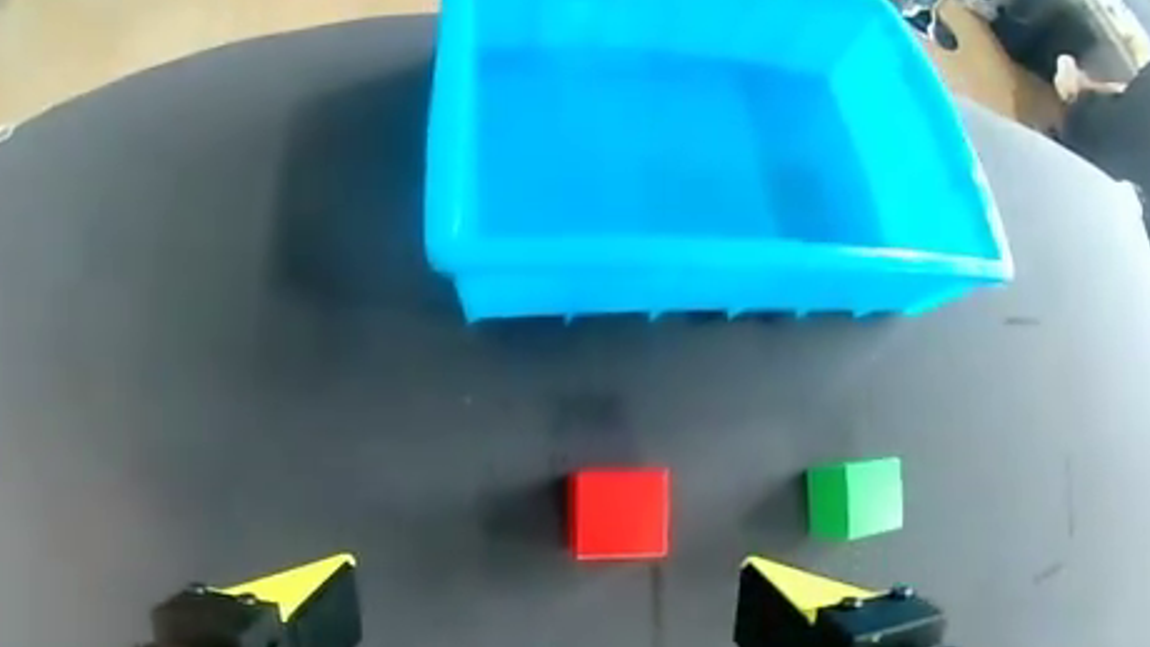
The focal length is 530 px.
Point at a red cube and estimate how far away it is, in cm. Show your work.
Location: (613, 505)
Endpoints: (568, 516), (668, 512)
Size in pixels = √((668 - 568)² + (516 - 512)²) = 100 px
Physical size ≈ 3.3 cm
Distance from the camera = focal length · physical size / size in pixels = 530 · 3.3 / 100 = 17.5 cm
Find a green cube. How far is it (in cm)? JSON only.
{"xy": [853, 498], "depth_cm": 16.8}
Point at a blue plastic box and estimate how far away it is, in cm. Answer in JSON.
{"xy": [681, 126], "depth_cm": 22.6}
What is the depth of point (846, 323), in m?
0.21
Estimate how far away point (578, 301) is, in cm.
18.6
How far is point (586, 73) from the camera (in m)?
0.23
